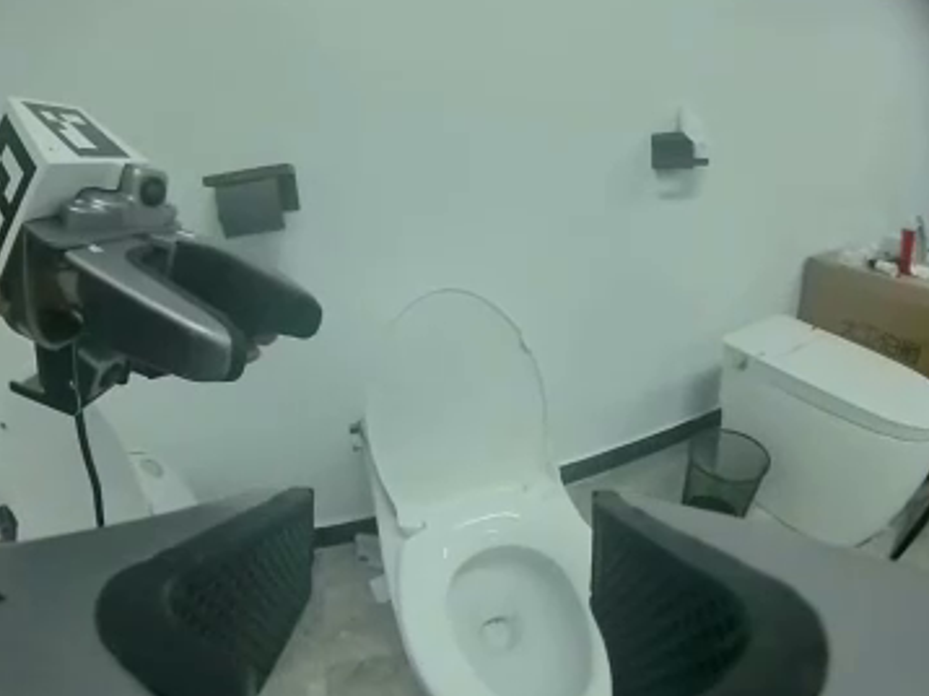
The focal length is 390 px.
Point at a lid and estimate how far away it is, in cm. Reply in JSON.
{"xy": [458, 406], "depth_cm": 72.3}
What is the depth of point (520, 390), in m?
0.742
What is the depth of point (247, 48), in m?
0.731
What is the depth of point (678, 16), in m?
0.910
